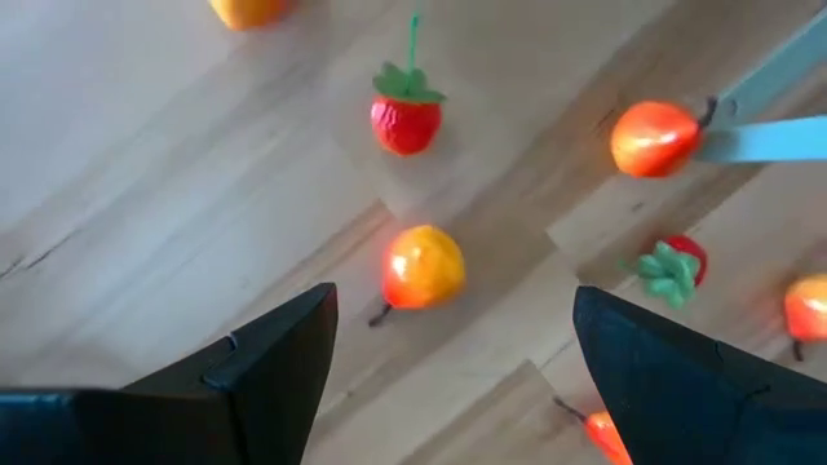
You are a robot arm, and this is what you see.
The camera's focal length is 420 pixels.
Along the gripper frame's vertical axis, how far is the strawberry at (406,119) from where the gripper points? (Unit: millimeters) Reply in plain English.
The TCP, moving up or down in the gripper's own frame to center on the strawberry at (406,119), needs to go 43 mm up.

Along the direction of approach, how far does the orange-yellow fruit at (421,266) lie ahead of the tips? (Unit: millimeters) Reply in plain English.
Along where the gripper points, the separation between its tips and the orange-yellow fruit at (421,266) is 42 mm.

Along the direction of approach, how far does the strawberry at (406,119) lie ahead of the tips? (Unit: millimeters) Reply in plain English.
Along where the gripper points, the separation between its tips and the strawberry at (406,119) is 60 mm.

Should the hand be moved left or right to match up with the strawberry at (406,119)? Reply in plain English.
The strawberry at (406,119) is positioned to the gripper's left.

